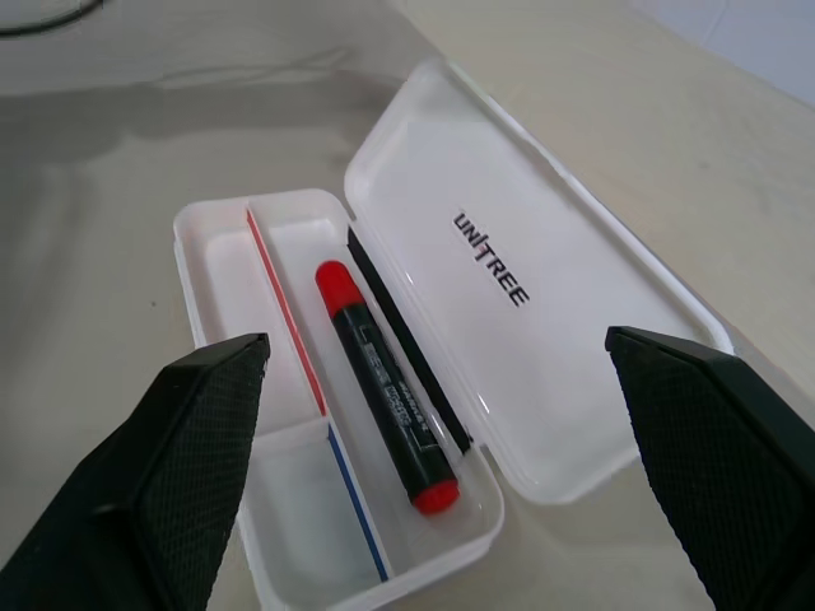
Find the depth of the red marker. Answer: approximately 199mm
What would you say the width of the red marker is? Answer: approximately 17mm
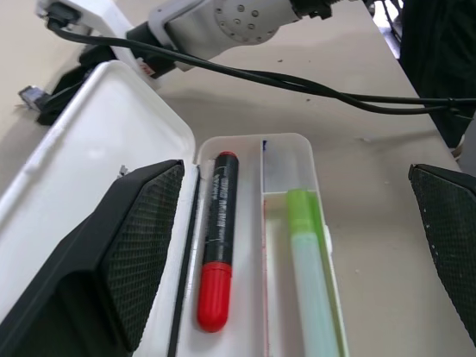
Find the depth of the red marker. Answer: approximately 194mm
